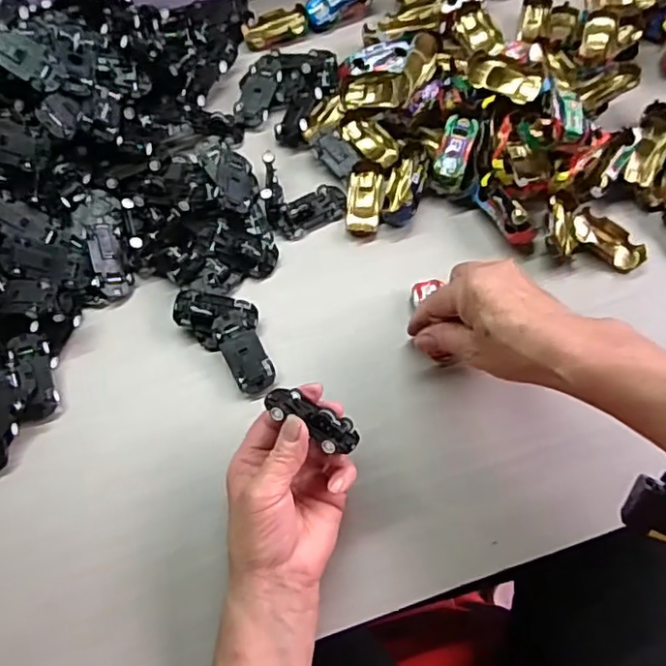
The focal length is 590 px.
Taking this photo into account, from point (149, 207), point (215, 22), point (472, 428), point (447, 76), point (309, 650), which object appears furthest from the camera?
point (215, 22)

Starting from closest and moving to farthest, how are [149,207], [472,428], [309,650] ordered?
[309,650] < [472,428] < [149,207]

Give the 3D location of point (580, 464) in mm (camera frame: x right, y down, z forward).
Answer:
(174, 95, 418)

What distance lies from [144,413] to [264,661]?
20.1 centimetres

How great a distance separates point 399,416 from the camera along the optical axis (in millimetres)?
435

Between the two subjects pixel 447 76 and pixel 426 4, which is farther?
pixel 426 4

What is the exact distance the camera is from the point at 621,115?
0.562 metres

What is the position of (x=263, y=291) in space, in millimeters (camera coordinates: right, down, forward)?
(-57, -31, 486)

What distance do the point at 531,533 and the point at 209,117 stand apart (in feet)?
1.430

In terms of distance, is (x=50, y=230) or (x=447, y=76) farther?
(x=447, y=76)

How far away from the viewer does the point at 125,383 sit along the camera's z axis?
451 mm

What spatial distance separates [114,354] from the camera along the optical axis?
462 millimetres

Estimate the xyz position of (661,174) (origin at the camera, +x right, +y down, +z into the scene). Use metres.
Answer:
(0.271, -0.127, 0.524)

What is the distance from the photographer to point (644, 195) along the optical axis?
0.523 meters

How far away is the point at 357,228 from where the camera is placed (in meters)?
0.511

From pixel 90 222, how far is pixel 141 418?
168 mm

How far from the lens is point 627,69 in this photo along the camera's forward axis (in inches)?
21.49

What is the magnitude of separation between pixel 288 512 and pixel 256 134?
0.357m

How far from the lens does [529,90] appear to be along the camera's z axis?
525mm

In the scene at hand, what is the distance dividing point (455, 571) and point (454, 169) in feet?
1.042

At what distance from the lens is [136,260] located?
0.494 meters
